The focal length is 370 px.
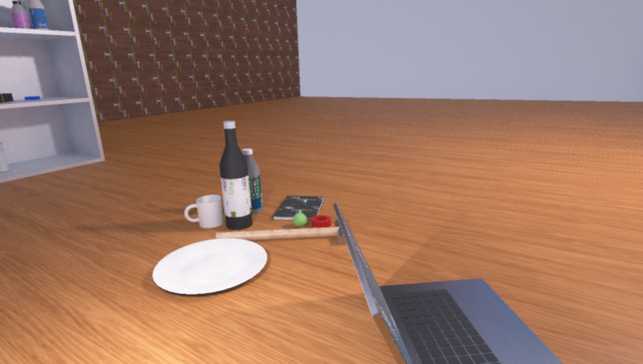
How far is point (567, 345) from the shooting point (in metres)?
0.588

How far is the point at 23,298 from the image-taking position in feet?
2.483

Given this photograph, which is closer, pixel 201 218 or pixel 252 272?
pixel 252 272

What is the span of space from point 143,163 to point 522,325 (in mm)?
1788

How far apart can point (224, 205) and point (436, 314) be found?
0.637 metres

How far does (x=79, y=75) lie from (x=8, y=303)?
1470 mm

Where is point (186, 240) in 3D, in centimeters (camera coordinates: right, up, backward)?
(-36.2, -15.6, -99.9)

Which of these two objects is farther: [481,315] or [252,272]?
[252,272]

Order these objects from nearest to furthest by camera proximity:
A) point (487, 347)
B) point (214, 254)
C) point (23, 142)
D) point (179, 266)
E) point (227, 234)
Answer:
point (487, 347) → point (179, 266) → point (214, 254) → point (227, 234) → point (23, 142)

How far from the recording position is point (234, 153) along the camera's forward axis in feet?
3.292

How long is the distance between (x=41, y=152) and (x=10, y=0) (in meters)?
0.745

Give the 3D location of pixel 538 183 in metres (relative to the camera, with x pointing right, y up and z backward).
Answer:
(0.802, -0.007, -1.373)

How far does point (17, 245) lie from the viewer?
0.998m

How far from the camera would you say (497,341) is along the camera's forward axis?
58.3 cm

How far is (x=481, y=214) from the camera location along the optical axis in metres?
1.111

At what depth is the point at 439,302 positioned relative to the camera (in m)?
0.683

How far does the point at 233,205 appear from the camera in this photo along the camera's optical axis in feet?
3.375
